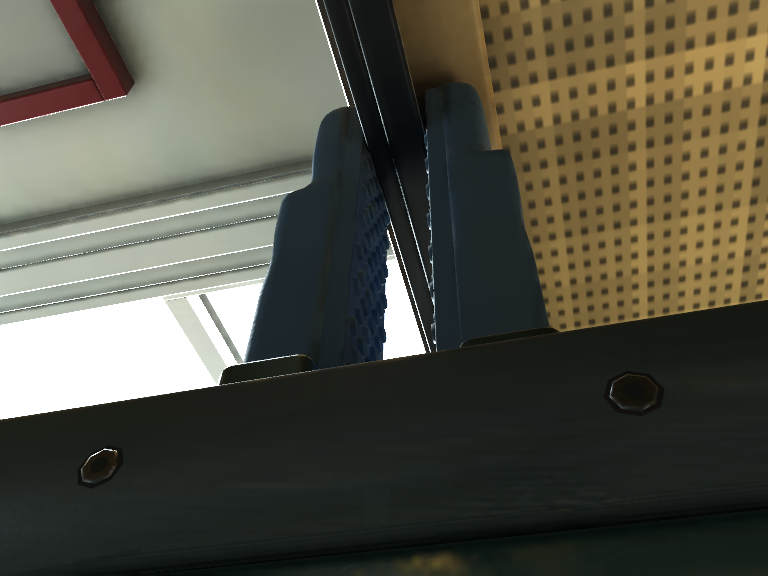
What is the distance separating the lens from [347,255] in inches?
4.17

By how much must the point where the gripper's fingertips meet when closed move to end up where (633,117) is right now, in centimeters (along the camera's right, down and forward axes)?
(5.0, -0.5, 0.3)

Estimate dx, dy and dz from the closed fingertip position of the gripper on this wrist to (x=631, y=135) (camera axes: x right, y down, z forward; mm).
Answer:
(50, -2, 6)

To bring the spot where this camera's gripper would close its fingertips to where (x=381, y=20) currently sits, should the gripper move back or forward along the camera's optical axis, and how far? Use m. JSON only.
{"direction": "back", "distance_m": 0.033}

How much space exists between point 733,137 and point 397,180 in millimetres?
78

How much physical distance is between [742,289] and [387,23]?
0.125 m

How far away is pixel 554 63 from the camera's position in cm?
14.5

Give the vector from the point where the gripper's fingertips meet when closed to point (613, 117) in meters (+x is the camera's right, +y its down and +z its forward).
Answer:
(0.046, -0.005, 0.004)

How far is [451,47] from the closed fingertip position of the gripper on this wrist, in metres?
0.020

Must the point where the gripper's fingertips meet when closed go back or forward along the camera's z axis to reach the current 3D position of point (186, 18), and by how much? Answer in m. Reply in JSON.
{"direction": "forward", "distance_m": 0.517}

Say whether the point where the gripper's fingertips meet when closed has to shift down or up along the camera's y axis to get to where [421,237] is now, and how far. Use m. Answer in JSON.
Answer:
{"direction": "down", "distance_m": 0.022}

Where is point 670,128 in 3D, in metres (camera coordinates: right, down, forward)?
(0.063, -0.035, 0.154)

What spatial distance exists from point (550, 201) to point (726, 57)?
47mm

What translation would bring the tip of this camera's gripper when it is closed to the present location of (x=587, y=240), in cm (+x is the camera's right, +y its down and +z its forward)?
(4.6, 2.0, 2.6)

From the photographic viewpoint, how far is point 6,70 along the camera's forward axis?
27.30 inches

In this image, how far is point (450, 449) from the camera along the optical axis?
0.059 meters

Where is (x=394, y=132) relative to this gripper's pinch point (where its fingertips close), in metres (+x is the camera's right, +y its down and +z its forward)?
(-0.003, 0.003, -0.020)

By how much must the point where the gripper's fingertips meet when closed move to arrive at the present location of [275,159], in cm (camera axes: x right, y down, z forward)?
(-12.4, -10.9, 61.7)

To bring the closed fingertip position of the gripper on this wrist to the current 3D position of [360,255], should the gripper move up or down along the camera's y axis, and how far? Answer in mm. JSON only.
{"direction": "down", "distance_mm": 27}

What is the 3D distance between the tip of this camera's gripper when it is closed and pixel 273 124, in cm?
61.7
